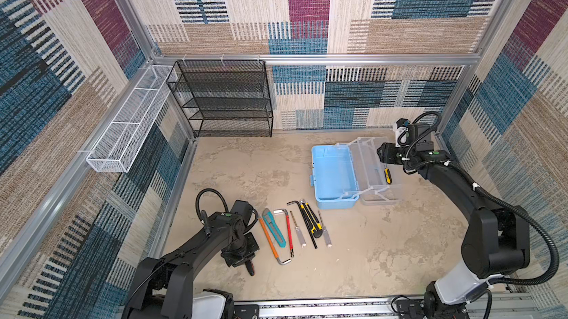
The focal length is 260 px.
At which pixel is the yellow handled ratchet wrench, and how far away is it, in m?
(388, 174), 0.922 m
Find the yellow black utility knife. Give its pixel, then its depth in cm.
(316, 228), 90.7 cm
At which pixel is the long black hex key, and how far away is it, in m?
(294, 201), 0.992 m
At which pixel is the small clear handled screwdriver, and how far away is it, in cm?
(299, 235), 90.6 cm
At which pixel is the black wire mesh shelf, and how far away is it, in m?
(219, 98), 1.124 m
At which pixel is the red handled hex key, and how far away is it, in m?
(287, 216), 0.951 m
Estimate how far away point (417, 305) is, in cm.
76.2
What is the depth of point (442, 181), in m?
0.601
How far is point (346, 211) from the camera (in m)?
0.957
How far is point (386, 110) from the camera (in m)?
1.202
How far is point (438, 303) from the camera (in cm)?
65.5
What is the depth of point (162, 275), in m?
0.462
